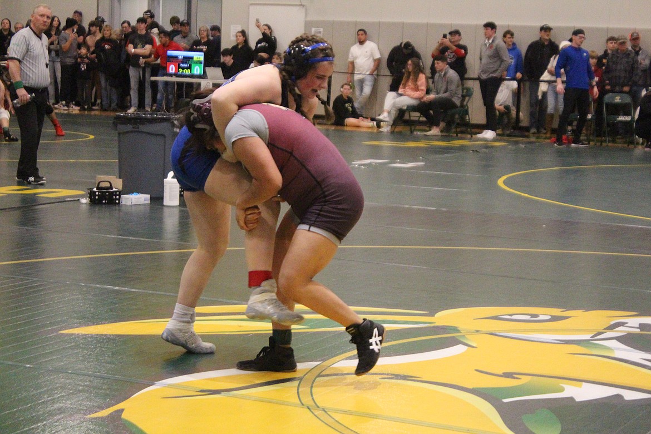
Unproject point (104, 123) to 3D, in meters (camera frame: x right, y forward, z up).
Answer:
(-4.99, 20.03, 2.10)

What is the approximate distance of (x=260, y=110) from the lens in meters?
3.63

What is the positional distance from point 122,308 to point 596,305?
280cm

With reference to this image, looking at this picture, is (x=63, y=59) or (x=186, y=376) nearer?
(x=186, y=376)

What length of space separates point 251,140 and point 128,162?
6.01 metres

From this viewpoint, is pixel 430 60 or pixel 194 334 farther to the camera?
pixel 430 60

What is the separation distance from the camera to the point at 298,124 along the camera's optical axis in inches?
145

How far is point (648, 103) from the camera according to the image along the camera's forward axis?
16109 millimetres

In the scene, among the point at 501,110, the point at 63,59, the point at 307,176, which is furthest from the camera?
the point at 63,59

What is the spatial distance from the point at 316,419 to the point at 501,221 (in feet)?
18.7

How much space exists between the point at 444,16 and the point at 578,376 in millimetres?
19589

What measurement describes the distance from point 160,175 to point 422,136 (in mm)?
11296

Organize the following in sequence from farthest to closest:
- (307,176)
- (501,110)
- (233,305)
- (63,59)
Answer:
(63,59), (501,110), (233,305), (307,176)

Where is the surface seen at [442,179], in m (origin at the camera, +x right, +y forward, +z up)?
(1.57, 11.95, 0.51)

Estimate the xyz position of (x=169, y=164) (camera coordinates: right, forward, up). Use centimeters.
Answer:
(-165, 942, 56)

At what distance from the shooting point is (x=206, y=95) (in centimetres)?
406

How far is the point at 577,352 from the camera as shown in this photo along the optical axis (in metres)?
4.32

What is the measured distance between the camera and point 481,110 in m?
22.0

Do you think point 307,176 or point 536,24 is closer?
point 307,176

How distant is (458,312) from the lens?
504 cm

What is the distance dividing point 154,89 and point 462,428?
21847 mm

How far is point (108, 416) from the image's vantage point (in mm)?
3285

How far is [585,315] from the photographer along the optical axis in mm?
5102
